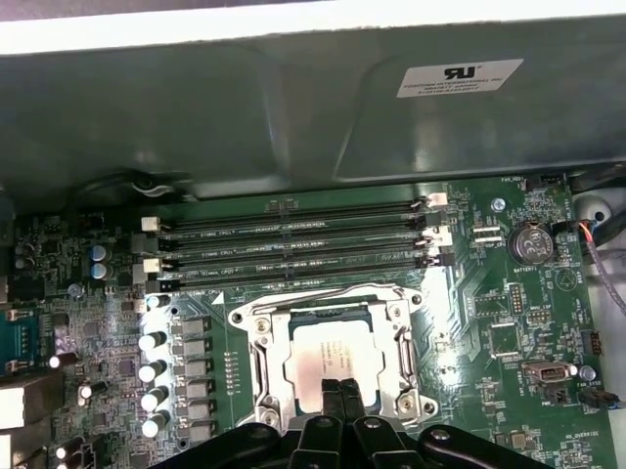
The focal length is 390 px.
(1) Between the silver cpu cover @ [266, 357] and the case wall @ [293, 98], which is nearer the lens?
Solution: The case wall.
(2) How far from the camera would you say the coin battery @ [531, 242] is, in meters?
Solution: 0.205 meters.
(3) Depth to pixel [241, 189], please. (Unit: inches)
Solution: 8.0 inches.
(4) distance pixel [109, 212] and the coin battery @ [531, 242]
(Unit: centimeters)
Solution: 22.5 centimeters.
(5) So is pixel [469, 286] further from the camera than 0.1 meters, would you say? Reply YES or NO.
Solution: YES.
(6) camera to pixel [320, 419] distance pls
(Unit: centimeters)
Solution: 11.0 centimeters.
